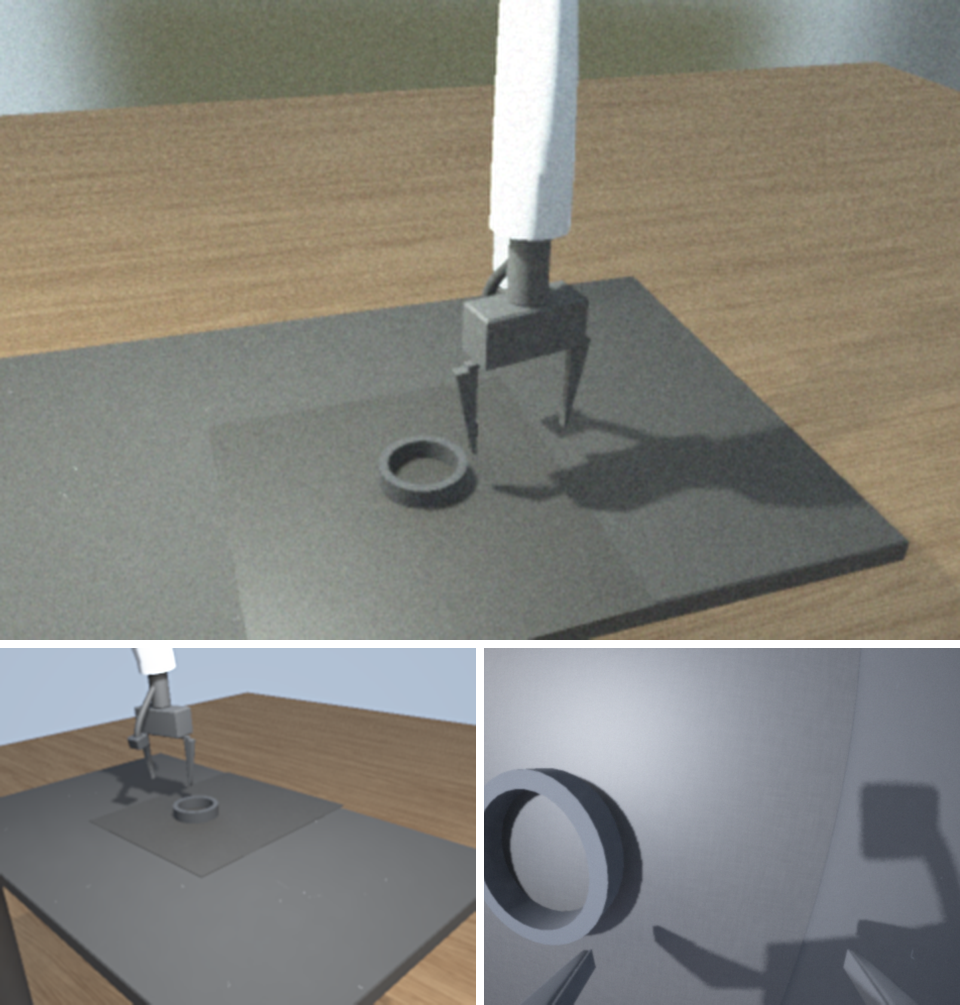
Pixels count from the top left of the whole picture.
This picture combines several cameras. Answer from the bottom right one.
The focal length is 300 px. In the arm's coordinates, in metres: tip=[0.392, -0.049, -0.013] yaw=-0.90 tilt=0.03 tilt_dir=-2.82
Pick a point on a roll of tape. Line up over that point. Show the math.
Roll of tape: pixel (497, 871)
Spot straight below the gripper: (720, 915)
Gap right in the picture ≈ -0.134 m
Gap up in the picture ≈ 0.024 m
Picture right, in the arm's axes = (cos(yaw), sin(yaw)) = (cos(-0.90), sin(-0.90)) = (0.622, -0.783)
Picture up, in the arm's axes = (-sin(yaw), cos(yaw)) = (0.783, 0.622)
Move = gap right * picture right + gap up * picture up = -0.134 * (0.622, -0.783) + 0.024 * (0.783, 0.622) = (-0.065, 0.120) m
New position = tip + move = (0.392, -0.049) + (-0.065, 0.120) = (0.327, 0.071) m
Distance to move = sqrt((-0.065)^2 + 0.120^2) = 0.136 m
Lined up to begin with (within 0.02 m)? 0.136 >= 0.02, so no
